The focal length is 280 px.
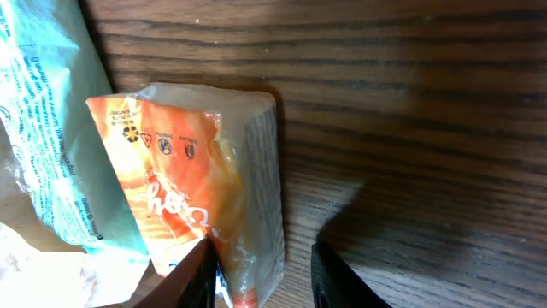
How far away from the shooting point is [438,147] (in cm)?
6.4

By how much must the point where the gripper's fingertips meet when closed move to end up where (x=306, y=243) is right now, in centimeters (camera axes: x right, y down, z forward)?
(1.3, -0.3, 0.3)

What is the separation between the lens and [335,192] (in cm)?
8.3

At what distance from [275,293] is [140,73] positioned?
0.342 feet

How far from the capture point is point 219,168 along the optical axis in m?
0.07

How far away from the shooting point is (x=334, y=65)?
6.7cm

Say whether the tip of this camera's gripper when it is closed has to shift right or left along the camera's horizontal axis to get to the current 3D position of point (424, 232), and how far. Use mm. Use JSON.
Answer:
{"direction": "right", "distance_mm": 42}

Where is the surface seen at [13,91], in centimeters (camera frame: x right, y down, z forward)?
(-8.5, -2.0, 9.1)

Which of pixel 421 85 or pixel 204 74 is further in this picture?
pixel 204 74

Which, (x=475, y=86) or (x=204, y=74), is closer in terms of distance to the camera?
(x=475, y=86)

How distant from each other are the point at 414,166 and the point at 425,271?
0.03 metres

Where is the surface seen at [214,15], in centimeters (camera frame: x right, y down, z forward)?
(-1.6, -3.8, 7.6)

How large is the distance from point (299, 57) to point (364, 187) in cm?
4.0

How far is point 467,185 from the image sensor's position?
2.55 inches

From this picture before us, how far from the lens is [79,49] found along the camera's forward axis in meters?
0.10

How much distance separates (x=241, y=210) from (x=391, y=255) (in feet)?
0.16

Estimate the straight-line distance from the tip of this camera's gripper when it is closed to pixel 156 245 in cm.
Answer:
4.0

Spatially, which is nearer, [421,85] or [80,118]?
[421,85]

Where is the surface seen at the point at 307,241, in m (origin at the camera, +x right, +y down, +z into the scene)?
(0.013, 0.031, 0.097)

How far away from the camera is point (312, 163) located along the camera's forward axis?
0.08 m

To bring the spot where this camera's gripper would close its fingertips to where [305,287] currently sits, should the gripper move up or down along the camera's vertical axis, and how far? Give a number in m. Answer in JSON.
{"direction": "down", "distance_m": 0.018}

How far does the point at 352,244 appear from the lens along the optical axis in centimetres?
8.8

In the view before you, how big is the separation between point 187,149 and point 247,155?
0.02 meters

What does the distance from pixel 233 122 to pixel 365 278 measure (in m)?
0.07

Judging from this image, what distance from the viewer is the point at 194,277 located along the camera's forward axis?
6.6cm
